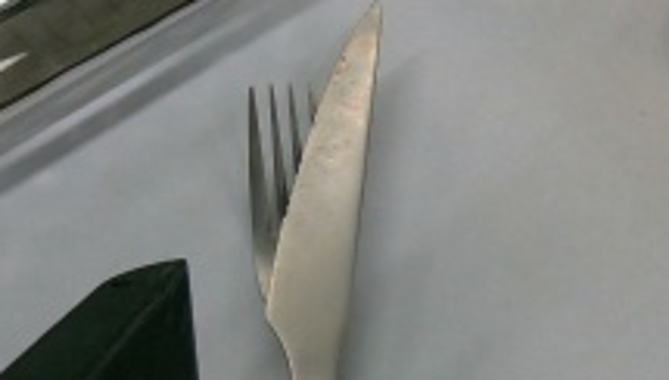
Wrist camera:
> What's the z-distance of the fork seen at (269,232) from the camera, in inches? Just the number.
7.5
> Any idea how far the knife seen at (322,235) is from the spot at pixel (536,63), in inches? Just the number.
4.0
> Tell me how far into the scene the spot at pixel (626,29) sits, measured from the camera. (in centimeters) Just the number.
22.9
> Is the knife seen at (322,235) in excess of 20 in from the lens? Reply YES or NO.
NO.
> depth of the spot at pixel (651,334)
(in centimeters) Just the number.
17.9
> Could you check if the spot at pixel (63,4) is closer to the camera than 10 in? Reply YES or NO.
YES.
